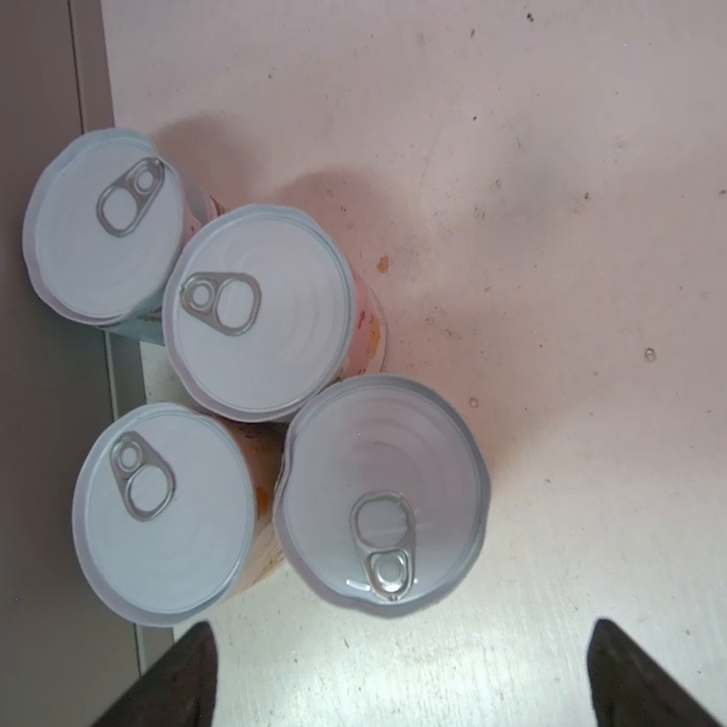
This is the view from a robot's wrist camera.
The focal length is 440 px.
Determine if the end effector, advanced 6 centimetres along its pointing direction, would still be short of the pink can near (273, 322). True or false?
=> True.
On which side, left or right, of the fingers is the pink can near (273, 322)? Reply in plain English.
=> The pink can near (273, 322) lies to the gripper's left.
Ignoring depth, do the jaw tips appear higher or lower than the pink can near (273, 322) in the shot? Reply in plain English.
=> The jaw tips are lower in the shot.
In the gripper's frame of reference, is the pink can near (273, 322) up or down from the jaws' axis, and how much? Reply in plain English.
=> The TCP, moving up or down in gripper coordinates to center on the pink can near (273, 322), needs to go 3.7 centimetres up.
